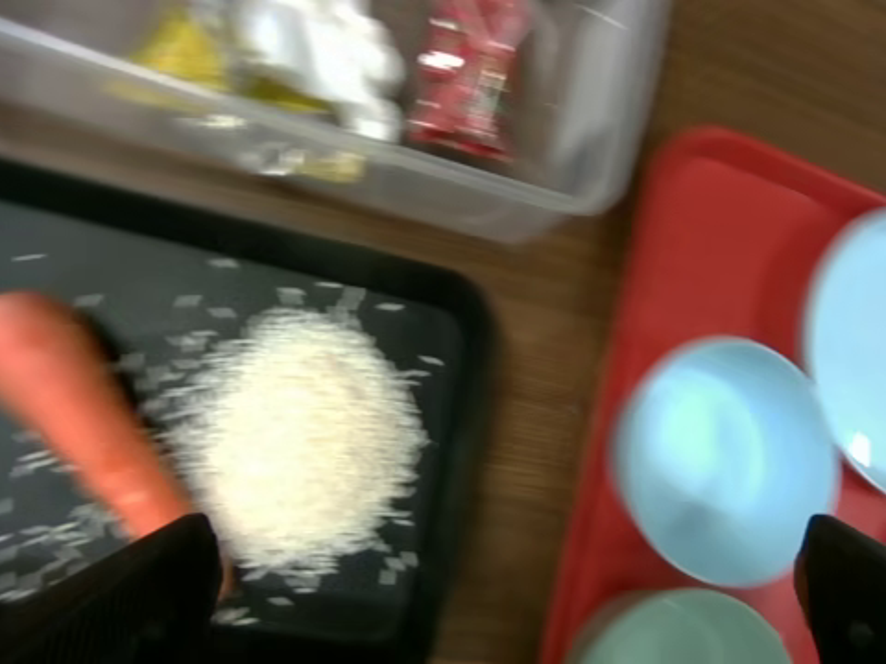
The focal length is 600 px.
Query: Which side of the carrot at (35, 362) is its far side from the gripper, right or left, as the camera sees it? Format: JSON
Result: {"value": "left"}
Query: Would tapping the bowl at (724, 452) from the left move it closer to the middle of the image? Format: JSON
Result: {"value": "no"}
